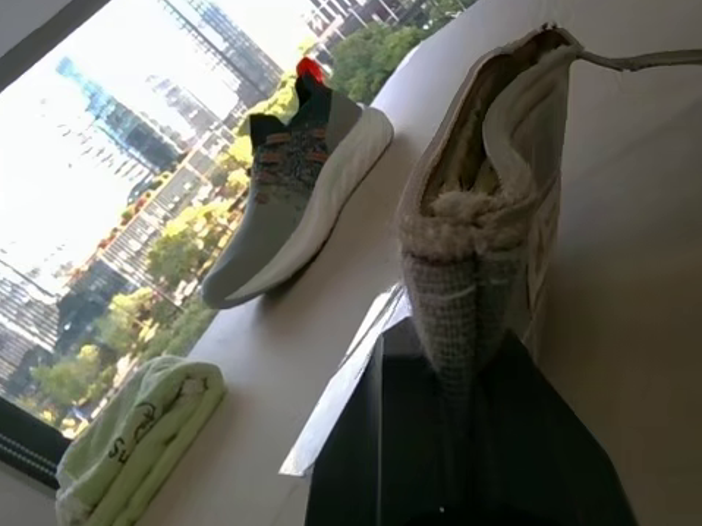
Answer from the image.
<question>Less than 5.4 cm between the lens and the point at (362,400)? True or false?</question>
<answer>False.</answer>
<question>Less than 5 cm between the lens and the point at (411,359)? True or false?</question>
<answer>False.</answer>
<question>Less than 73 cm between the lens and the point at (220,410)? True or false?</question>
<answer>True.</answer>
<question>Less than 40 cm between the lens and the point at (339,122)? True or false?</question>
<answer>False.</answer>
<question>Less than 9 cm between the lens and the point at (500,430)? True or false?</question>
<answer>True.</answer>
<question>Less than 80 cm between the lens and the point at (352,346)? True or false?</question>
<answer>True.</answer>
